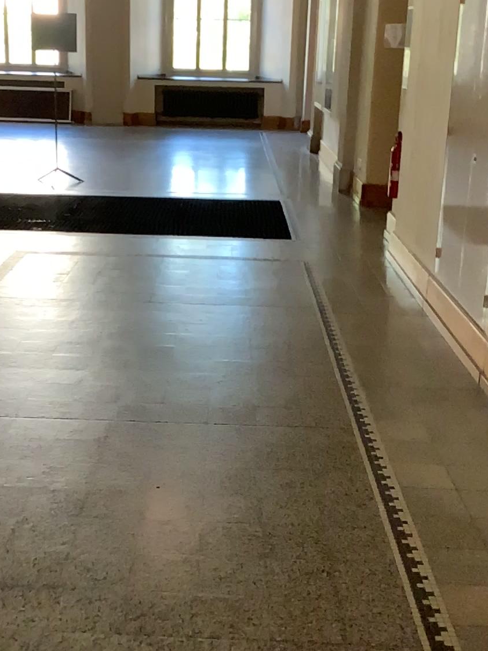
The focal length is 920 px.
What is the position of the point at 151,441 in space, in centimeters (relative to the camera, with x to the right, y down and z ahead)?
(-36, 46, 367)

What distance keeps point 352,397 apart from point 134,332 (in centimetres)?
126

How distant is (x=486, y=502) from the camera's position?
10.8ft

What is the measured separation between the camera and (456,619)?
103 inches

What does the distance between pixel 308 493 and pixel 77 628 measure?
106 cm

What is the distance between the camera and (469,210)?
4.67 meters

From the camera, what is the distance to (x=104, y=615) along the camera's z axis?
2554 millimetres

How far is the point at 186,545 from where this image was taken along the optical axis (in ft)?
9.57

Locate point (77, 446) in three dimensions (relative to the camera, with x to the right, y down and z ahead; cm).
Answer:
(-64, 47, 359)

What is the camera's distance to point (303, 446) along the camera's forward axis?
3685mm

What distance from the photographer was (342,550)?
2924 millimetres

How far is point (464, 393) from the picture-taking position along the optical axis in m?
4.30

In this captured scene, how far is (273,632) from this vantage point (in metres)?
2.52

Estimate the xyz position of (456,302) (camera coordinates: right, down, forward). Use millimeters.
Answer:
(1065, -118, 4693)
